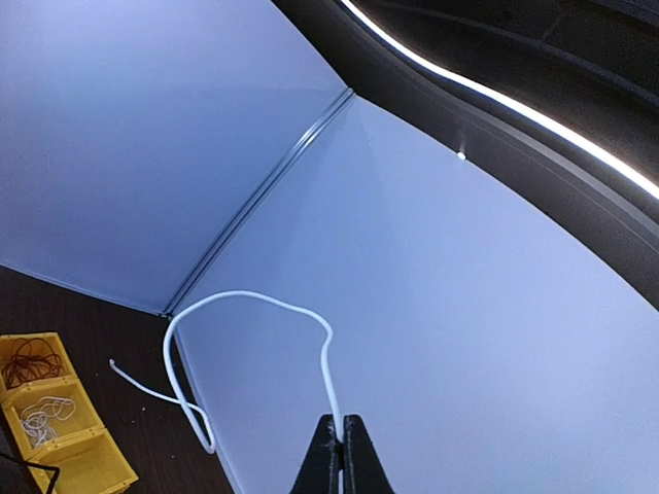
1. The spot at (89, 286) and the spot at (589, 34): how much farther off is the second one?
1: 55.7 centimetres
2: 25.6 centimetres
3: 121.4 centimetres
1
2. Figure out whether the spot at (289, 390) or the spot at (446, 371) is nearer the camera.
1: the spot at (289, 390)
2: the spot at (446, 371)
2
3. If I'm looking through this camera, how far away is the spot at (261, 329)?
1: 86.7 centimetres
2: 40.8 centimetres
1
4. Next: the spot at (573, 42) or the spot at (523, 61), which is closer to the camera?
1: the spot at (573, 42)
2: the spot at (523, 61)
1
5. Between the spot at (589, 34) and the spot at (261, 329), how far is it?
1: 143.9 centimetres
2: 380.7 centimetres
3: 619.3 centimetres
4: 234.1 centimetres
4
